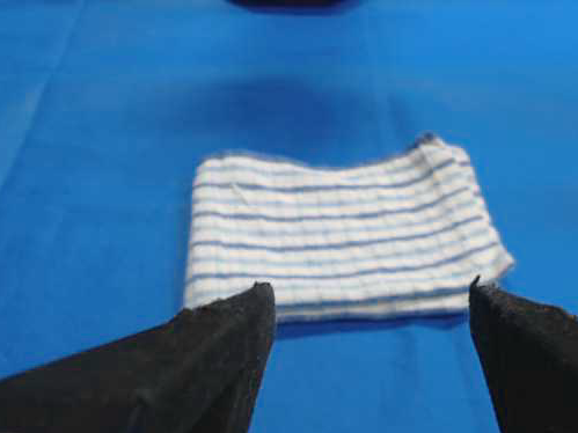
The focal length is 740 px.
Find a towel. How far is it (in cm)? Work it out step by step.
Location: (386, 237)
Edge pixels: (190, 241), (491, 220)
Size in pixels = √((491 - 190)² + (241 - 220)²) = 302 px
Real size ≈ 18.2 cm
Distance = focal length × real size / size in pixels = 740 × 18.2 / 302 = 44.6 cm
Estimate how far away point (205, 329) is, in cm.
11.3
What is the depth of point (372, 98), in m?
0.589
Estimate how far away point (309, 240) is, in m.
0.448
